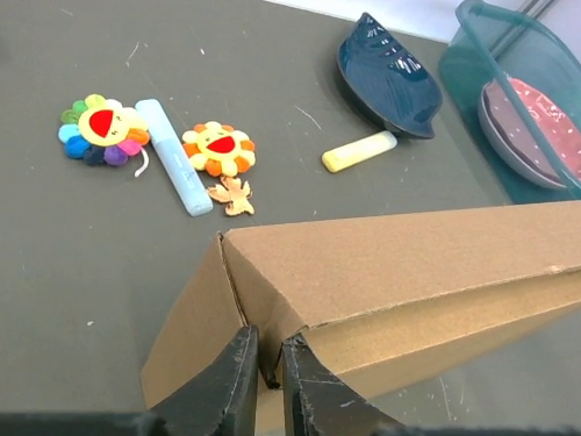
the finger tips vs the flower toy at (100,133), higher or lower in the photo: lower
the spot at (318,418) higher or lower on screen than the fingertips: lower
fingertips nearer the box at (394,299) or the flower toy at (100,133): the box
